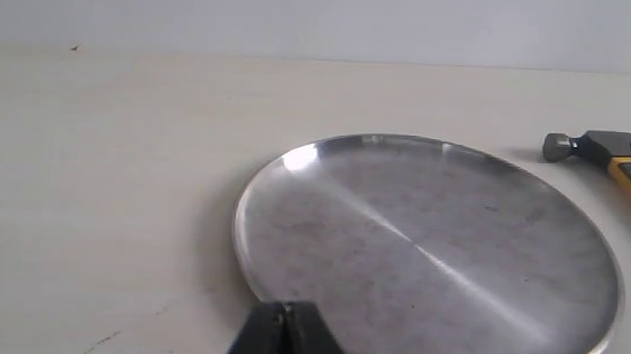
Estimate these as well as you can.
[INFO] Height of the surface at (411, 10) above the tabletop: 2.5 inches.
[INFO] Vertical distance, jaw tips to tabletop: 6.7 inches.
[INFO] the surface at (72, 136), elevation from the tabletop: 0.0 inches.
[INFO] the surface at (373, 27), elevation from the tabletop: 1.7 inches.
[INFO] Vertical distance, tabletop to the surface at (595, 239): 0.6 inches.
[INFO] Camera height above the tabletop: 10.4 inches.
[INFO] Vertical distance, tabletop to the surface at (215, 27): 1.4 inches.
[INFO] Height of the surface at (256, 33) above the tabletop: 1.2 inches.
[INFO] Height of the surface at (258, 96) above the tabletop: 0.0 inches.
